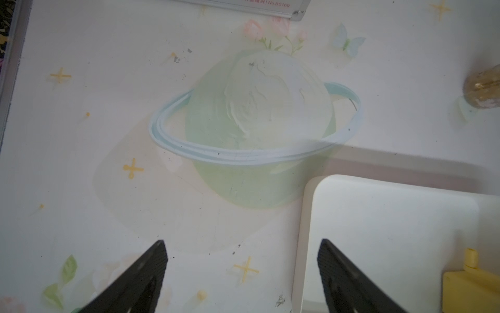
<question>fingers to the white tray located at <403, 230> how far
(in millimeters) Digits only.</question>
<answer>261</answer>
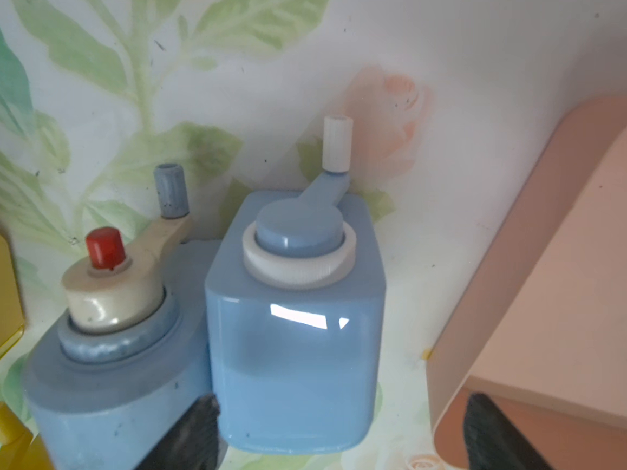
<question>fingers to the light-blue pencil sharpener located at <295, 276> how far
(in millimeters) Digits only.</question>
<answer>34</answer>
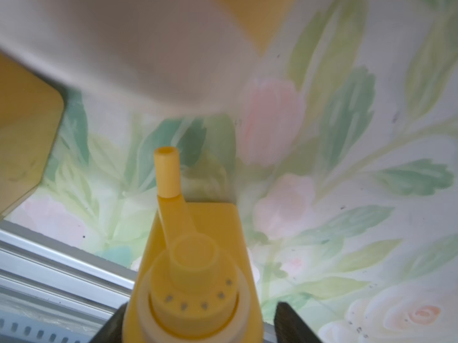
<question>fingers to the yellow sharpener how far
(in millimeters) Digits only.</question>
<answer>41</answer>
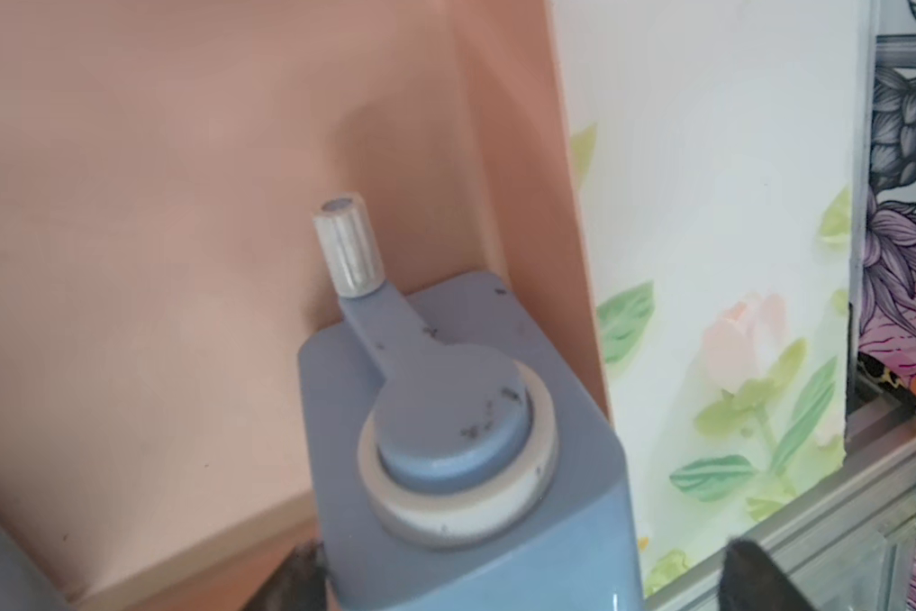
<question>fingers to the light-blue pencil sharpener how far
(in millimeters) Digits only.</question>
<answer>14</answer>
